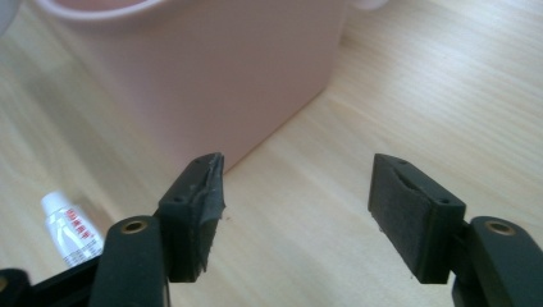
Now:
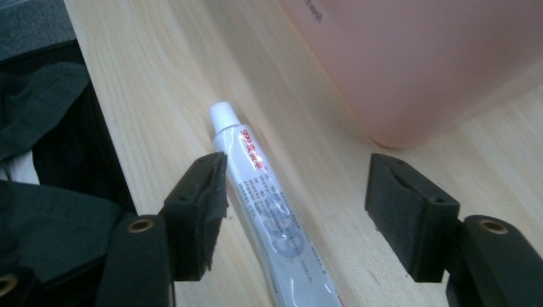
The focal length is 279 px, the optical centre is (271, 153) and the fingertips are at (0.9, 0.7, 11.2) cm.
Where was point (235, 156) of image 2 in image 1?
[61, 235]
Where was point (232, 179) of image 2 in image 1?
[60, 255]
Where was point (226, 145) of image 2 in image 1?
[53, 228]
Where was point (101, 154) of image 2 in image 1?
out of view
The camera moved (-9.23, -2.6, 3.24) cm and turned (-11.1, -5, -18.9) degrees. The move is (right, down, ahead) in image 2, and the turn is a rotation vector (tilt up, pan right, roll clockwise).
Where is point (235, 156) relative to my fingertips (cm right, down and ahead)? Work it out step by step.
Same point in image 1: (61, 235)
Lens distortion: small
With the camera's turn undone = (61, 235) rotated by (11.1, 5, 18.9) degrees = (94, 114)
Shift in x = 94 - 235 = -141 px
Pixels from centre = 94 - 271 = -177 px
Depth = (focal length × move right - pixels from centre × move ahead) / shift = (279 × (-9.23) - (-177) × 3.24) / (-141) = (-2575.17 - (-573.48)) / (-141) = -2001.69 / (-141) = 14.2 cm
Right of the camera = (x - centre x) × depth / focal length = (235 - 271) × 14.2 / 279 = -1.8 cm
Down from the camera = (y - centre y) × depth / focal length = (156 - 153) × 14.2 / 279 = 0.2 cm
Offset = (right, down, depth) - fingertips = (-1.8, 0.2, 14.2) - (0.9, 0.7, 11.2) = (-2.7, -0.5, 3.0) cm
Between the fingers? no
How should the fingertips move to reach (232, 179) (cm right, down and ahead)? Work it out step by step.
Same point in image 1: (60, 255)
Lens distortion: small
With the camera's turn undone = (60, 255) rotated by (11.1, 5, 18.9) degrees = (89, 131)
Shift in x = 89 - 232 = -143 px
Pixels from centre = 89 - 271 = -182 px
Depth = (focal length × move right - pixels from centre × move ahead) / shift = (279 × (-9.23) - (-182) × 3.24) / (-143) = (-2575.17 - (-589.68)) / (-143) = -1985.49 / (-143) = 13.9 cm
Right of the camera = (x - centre x) × depth / focal length = (232 - 271) × 13.9 / 279 = -1.9 cm
Down from the camera = (y - centre y) × depth / focal length = (179 - 153) × 13.9 / 279 = 1.3 cm
Offset = (right, down, depth) - fingertips = (-1.9, 1.3, 13.9) - (0.9, 0.7, 11.2) = (-2.8, 0.6, 2.7) cm
Between the fingers? no
